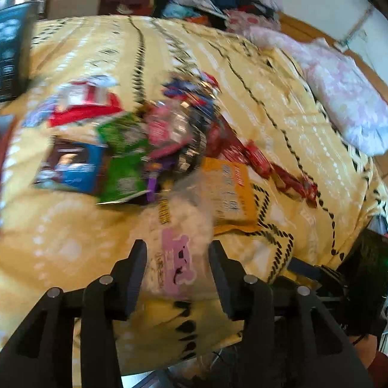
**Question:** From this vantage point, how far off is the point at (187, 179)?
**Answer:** 19 centimeters

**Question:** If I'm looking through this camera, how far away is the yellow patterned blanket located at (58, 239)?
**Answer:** 13 centimeters

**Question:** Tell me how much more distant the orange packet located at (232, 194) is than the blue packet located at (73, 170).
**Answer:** 6 centimeters

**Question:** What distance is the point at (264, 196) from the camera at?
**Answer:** 25 centimeters

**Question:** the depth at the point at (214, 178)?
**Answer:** 20 centimeters

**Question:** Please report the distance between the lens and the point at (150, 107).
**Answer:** 23 centimeters

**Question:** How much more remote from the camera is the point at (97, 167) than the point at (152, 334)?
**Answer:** 4 centimeters

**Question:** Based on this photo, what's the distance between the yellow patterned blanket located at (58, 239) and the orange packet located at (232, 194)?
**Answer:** 18 centimeters

